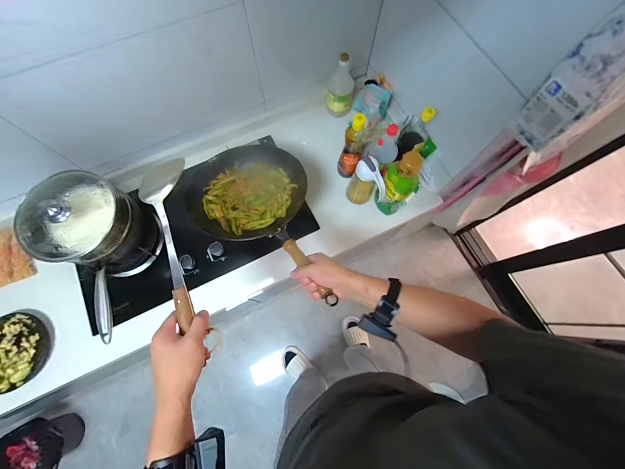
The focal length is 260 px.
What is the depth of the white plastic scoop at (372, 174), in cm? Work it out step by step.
Edges: (356, 166), (385, 194)
Actual size ≈ 11.7 cm
Size in the image = √((385 − 356)² + (194 − 166)²) = 40 px
Depth = focal length × actual size / size in the image = 260 × 11.7 / 40 = 76.0 cm
